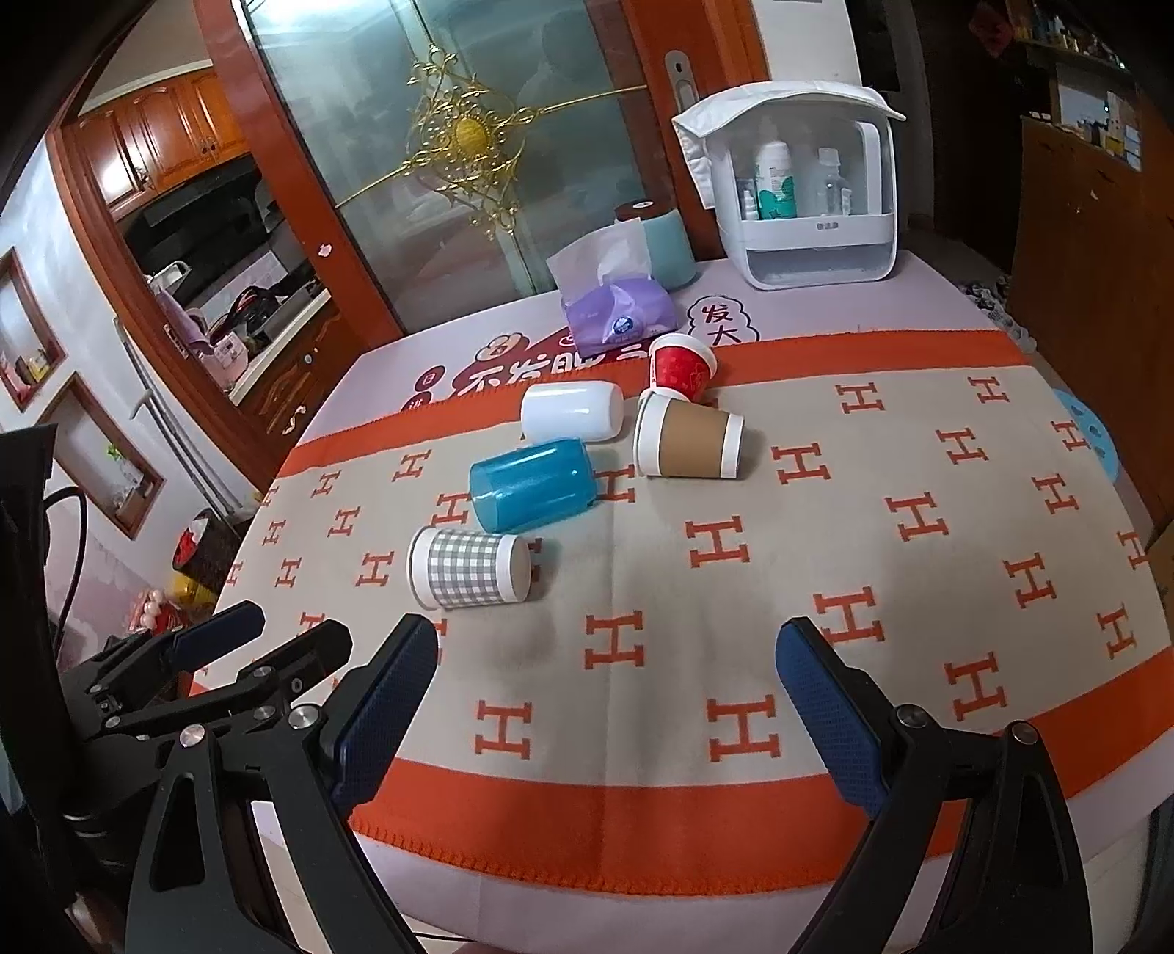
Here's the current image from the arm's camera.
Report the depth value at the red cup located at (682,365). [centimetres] 42.2 centimetres
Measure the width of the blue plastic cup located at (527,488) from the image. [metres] 0.072 metres
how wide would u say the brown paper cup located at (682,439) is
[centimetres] 6.3 centimetres
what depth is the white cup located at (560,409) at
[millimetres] 441 millimetres
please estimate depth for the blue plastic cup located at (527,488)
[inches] 15.3 inches
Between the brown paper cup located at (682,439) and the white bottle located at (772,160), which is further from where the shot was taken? the white bottle
